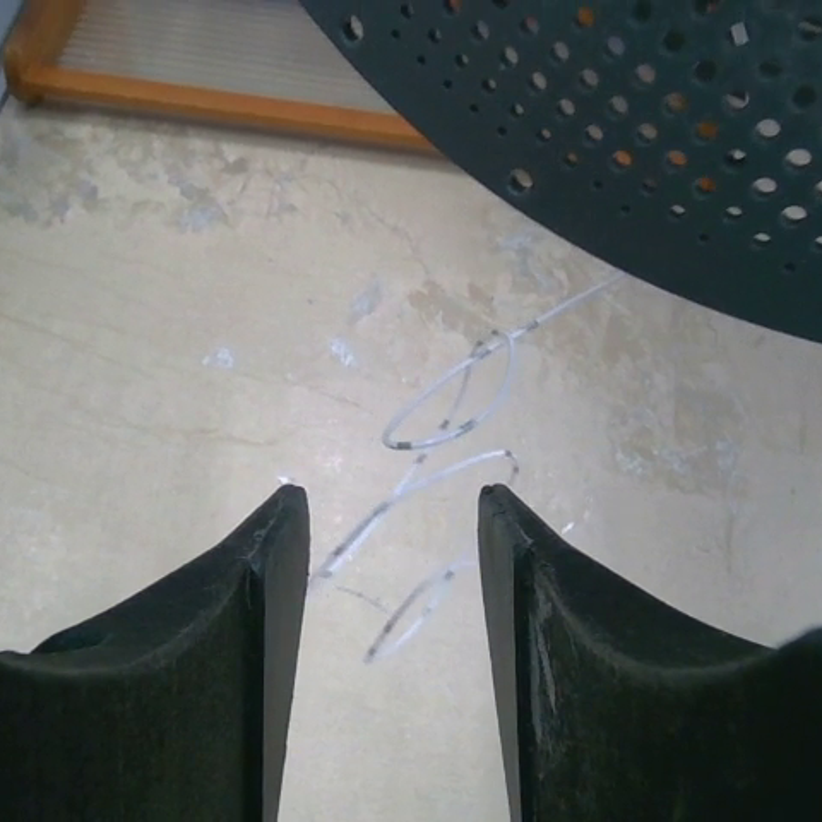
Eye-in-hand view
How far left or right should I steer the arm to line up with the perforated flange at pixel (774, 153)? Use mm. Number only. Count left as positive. -41
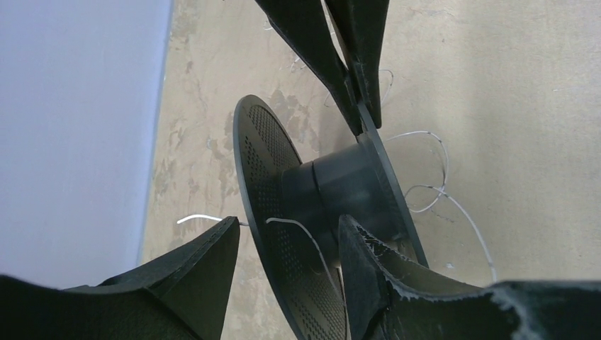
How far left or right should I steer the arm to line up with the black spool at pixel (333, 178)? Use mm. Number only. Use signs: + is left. -27
